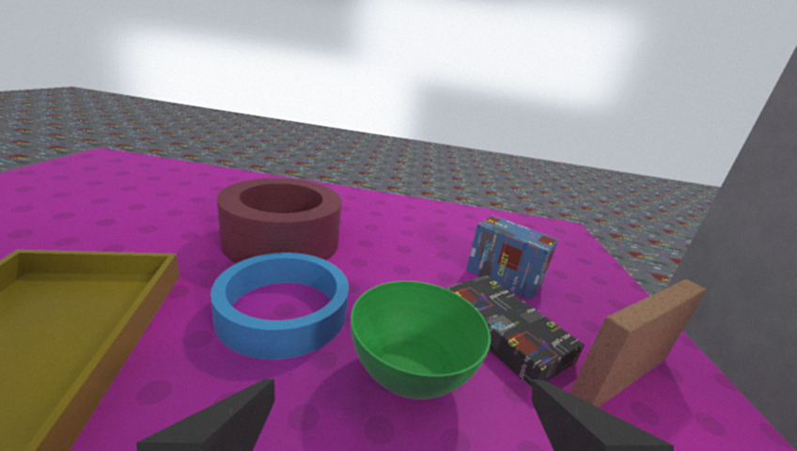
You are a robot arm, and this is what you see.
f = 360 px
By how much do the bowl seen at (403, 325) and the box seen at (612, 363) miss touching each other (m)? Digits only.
0.061

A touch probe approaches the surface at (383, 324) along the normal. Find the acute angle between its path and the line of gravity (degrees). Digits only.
56

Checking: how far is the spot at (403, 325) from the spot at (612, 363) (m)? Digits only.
0.127

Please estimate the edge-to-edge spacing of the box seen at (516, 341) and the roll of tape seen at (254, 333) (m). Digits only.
0.078

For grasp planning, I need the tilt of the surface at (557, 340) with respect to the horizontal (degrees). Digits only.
0

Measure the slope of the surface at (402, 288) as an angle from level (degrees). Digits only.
83

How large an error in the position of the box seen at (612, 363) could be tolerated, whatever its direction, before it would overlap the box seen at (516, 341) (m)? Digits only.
0.015

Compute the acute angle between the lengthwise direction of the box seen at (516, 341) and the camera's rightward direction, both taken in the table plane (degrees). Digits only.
56

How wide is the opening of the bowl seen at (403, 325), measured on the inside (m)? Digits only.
0.080

